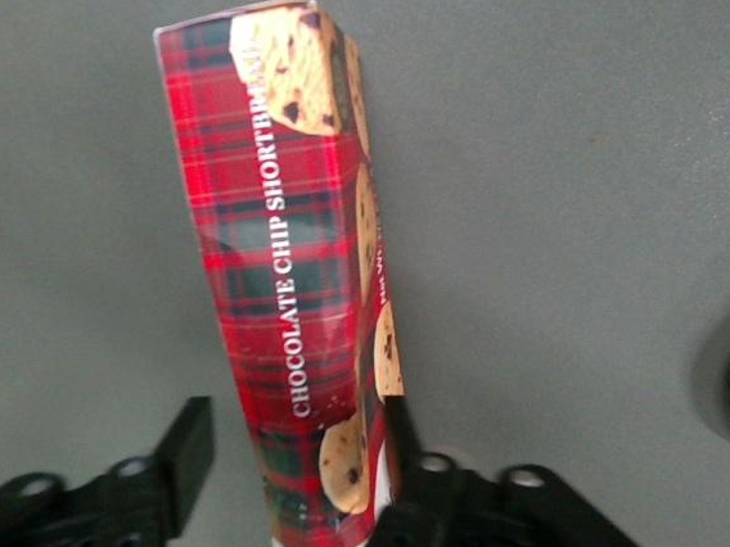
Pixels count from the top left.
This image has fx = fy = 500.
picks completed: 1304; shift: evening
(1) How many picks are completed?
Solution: 1304 picks
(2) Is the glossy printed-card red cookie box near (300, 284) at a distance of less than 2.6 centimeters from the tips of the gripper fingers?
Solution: No
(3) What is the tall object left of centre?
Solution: A chocolate chip shortbread box
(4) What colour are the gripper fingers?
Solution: The gripper fingers are black.
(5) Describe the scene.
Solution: A red tartan box of chocolate chip shortbread is on a plain grey surface. Two black gripper fingers reach in from the bottom edge, on either side of the lower part of the box. A dark rounded shape is partly visible at the right edge.
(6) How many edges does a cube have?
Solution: A cube has 12 edges.
